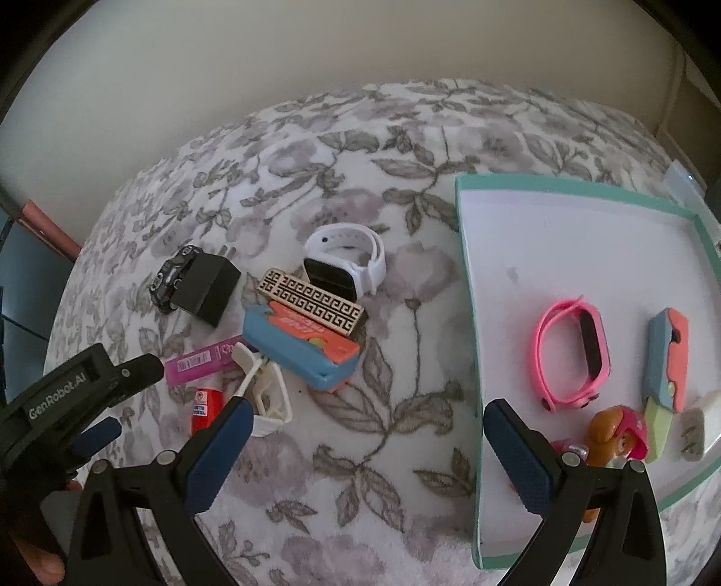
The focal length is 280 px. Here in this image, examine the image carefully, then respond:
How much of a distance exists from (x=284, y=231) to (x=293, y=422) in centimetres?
15.1

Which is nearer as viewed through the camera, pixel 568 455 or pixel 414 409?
pixel 568 455

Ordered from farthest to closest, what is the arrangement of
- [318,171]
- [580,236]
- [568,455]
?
1. [318,171]
2. [580,236]
3. [568,455]

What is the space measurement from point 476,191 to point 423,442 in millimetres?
166

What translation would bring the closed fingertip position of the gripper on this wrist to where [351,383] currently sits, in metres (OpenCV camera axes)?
(-0.010, 0.002, 0.032)

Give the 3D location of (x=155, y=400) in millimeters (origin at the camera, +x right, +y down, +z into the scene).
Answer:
(-189, 75, 189)

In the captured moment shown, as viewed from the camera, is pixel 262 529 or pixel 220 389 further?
pixel 220 389

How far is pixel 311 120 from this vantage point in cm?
29.1

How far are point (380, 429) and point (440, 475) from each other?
43 millimetres

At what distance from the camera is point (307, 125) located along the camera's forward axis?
0.939ft

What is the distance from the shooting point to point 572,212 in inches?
6.39

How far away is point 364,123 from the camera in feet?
0.848

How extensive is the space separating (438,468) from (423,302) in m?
0.099

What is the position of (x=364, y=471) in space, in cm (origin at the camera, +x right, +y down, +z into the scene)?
(0.0, 8.7, 14.0)

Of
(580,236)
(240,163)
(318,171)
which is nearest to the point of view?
(580,236)

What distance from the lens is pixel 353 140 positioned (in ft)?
0.766

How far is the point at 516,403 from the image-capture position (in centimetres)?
13.2

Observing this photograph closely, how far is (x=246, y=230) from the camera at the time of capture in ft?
0.761

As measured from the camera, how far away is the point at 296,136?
0.278m

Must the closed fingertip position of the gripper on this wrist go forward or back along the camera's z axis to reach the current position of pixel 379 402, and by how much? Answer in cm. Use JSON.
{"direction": "forward", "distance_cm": 2.4}

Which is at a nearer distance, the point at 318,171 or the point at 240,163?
the point at 318,171

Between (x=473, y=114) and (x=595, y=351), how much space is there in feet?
0.899

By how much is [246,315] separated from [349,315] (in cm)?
6.1

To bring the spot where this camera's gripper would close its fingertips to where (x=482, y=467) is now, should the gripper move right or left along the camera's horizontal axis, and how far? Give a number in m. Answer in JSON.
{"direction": "right", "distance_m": 0.062}

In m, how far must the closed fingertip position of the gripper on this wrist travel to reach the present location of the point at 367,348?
0.042

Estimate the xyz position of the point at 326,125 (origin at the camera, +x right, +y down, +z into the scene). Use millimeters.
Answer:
(-47, -231, 275)

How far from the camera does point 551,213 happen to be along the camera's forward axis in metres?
0.166
